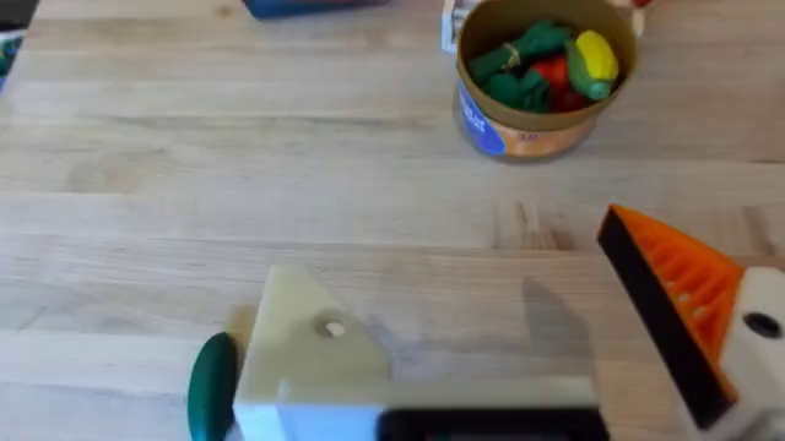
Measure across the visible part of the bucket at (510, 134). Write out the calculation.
Real size ≈ 14.7 cm
Opposite edges: (459, 80), (627, 80)
Size in pixels = 627 - 459 = 168 px
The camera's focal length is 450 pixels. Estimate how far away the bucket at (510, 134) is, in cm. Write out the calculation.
Depth = focal length * real size / size in pixels = 450 * 14.7 / 168 = 39.4 cm
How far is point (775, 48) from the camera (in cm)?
49.7
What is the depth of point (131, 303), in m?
0.426
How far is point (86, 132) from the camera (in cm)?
52.1
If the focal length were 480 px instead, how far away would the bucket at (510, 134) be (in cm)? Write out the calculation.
Depth = focal length * real size / size in pixels = 480 * 14.7 / 168 = 42.0 cm
